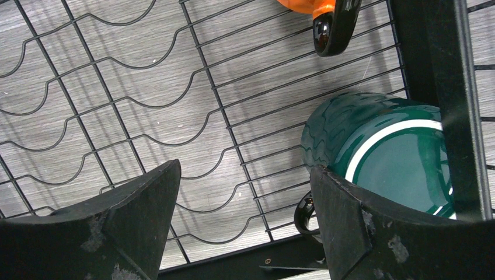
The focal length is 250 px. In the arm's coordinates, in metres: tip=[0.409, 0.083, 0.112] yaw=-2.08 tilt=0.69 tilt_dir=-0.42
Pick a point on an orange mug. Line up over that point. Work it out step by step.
Orange mug: pixel (332, 33)
Where the gripper would land: (251, 143)
Error right in the image ~ 0.050 m
Error up in the image ~ 0.078 m
Image right, in the arm's axes = (cos(yaw), sin(yaw)) = (cos(-2.08), sin(-2.08)) = (-0.487, -0.873)
Image up, in the arm's axes = (-sin(yaw), cos(yaw)) = (0.873, -0.487)
Move = error right * image right + error up * image up = 0.050 * (-0.487, -0.873) + 0.078 * (0.873, -0.487) = (0.044, -0.082) m
New position = tip + move = (0.409, 0.083) + (0.044, -0.082) = (0.453, 0.001) m
Distance to move = sqrt(0.044**2 + (-0.082)**2) = 0.093 m
Lined up already (within 0.02 m)? 0.093 >= 0.02, so no
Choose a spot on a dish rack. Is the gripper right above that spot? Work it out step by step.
Dish rack: pixel (390, 63)
Where the gripper would land: (251, 143)
Error right in the image ~ 0.116 m
Error up in the image ~ 0.069 m
Image right, in the arm's axes = (cos(yaw), sin(yaw)) = (cos(-2.08), sin(-2.08)) = (-0.487, -0.873)
Image up, in the arm's axes = (-sin(yaw), cos(yaw)) = (0.873, -0.487)
Move = error right * image right + error up * image up = 0.116 * (-0.487, -0.873) + 0.069 * (0.873, -0.487) = (0.004, -0.135) m
New position = tip + move = (0.409, 0.083) + (0.004, -0.135) = (0.413, -0.052) m
Distance to move = sqrt(0.004**2 + (-0.135)**2) = 0.135 m
Lined up (within 0.02 m)? 0.135 >= 0.02, so no
